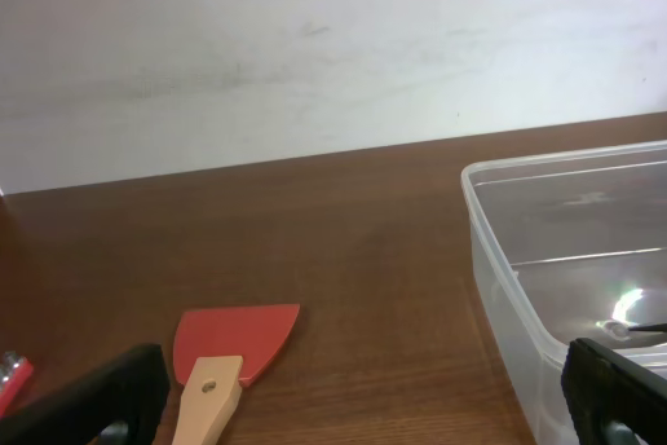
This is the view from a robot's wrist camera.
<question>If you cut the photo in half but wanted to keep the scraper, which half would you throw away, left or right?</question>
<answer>right</answer>
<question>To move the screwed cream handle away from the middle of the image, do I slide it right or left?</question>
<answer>left</answer>
